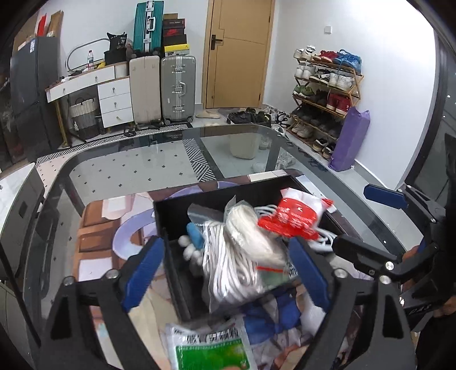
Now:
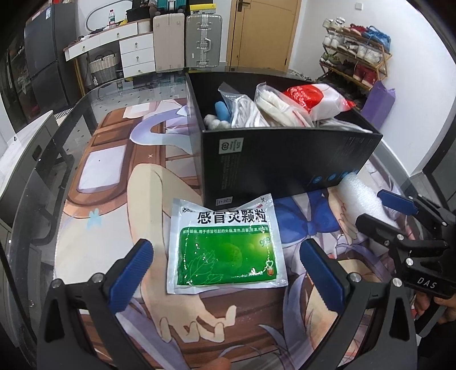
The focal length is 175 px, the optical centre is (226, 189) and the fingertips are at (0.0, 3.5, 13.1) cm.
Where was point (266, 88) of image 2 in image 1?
[235, 208]
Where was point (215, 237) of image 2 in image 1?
[201, 352]
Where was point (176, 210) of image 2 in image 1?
[169, 331]
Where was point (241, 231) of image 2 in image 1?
[220, 346]
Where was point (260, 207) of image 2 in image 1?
[233, 325]
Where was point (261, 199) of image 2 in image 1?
[234, 318]
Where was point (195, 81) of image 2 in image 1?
[162, 209]
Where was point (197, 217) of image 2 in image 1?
[186, 338]
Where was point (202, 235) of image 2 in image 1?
[192, 351]
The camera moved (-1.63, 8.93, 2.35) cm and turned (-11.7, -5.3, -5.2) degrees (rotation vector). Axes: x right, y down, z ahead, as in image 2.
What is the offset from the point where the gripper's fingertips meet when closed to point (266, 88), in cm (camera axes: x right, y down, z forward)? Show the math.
Same point in image 1: (235, 208)
Lens distortion: too large to triangulate
Estimated depth ≈ 15.2 cm
Right of the camera ≈ 4.0 cm
Down from the camera ≈ -10.1 cm
Offset = (right, down, depth) - fingertips = (4.0, -10.1, 15.2) - (0.0, 3.5, 13.1) = (4.0, -13.6, 2.1) cm
Between the fingers? no
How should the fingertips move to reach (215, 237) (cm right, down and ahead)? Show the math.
Same point in image 1: (201, 352)
Lens distortion: too large to triangulate
Estimated depth ≈ 11.3 cm
Right of the camera = (x - centre x) * depth / focal length = (215 - 226) * 11.3 / 175 = -0.7 cm
Down from the camera = (y - centre y) * depth / focal length = (237 - 189) * 11.3 / 175 = 3.1 cm
Offset = (right, down, depth) - fingertips = (-0.7, 3.1, 11.3) - (0.0, 3.5, 13.1) = (-0.7, -0.4, -1.8) cm
Between the fingers? yes
